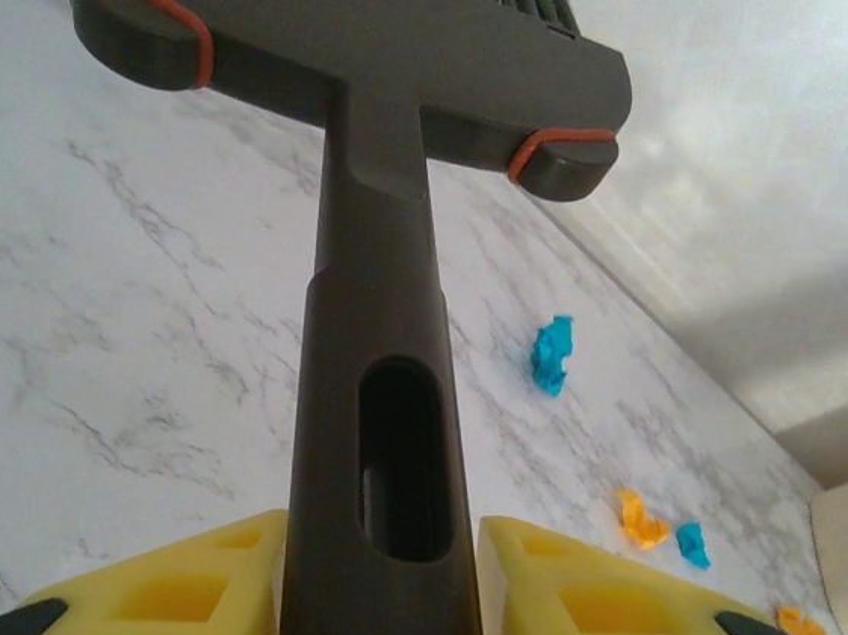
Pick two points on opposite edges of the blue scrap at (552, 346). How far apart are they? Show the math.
Real size: about 5.4 cm
Edges: (542, 387), (560, 317)
Apparent size = sqrt((560 - 542)^2 + (387 - 317)^2) = 72 px
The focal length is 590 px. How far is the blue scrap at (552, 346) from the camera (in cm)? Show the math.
Depth = focal length * real size / apparent size = 590 * 5.4 / 72 = 44.2 cm
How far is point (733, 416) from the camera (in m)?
0.641
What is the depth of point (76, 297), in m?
0.264
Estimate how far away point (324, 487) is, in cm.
7.1
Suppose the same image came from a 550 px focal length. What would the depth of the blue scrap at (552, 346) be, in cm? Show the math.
Depth = focal length * real size / apparent size = 550 * 5.4 / 72 = 41.2 cm
